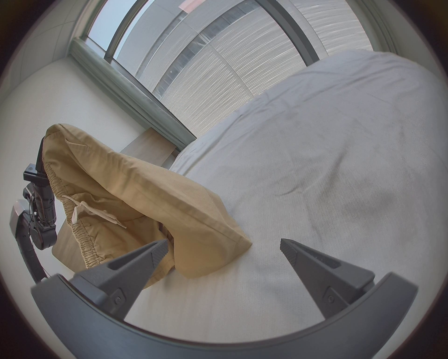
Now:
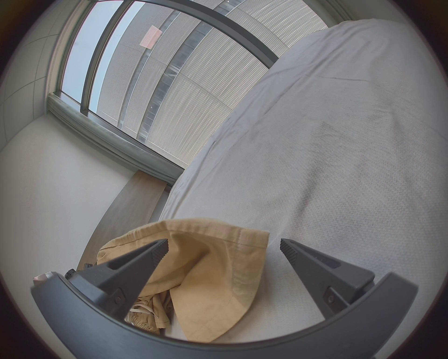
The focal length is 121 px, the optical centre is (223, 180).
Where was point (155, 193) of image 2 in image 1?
[162, 154]
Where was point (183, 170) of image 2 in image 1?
[195, 137]
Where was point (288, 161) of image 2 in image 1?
[325, 137]
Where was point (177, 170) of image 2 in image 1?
[190, 136]
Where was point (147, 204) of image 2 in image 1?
[153, 163]
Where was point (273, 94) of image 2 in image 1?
[312, 89]
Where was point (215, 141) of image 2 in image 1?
[241, 115]
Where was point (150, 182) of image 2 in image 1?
[160, 142]
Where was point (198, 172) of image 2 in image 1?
[220, 139]
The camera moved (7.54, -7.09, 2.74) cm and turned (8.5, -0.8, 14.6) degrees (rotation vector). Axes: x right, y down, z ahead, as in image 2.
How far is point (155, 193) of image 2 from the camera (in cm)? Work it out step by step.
Same point in image 1: (162, 154)
Lens distortion: too large to triangulate
Depth by eye ≈ 119.0 cm
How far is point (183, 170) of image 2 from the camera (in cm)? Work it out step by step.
Same point in image 1: (195, 137)
Lens distortion: small
With the camera's turn undone = (195, 137) rotated by (-8.5, 0.8, -14.6) degrees = (190, 164)
Shift in x = 190 - 183 = 7 px, too small to triangulate
Depth by eye ≈ 130.7 cm
